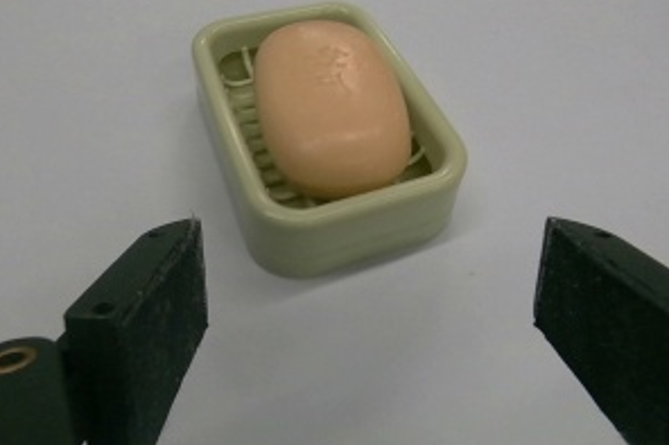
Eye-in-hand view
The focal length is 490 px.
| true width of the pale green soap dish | 8.5 centimeters. |
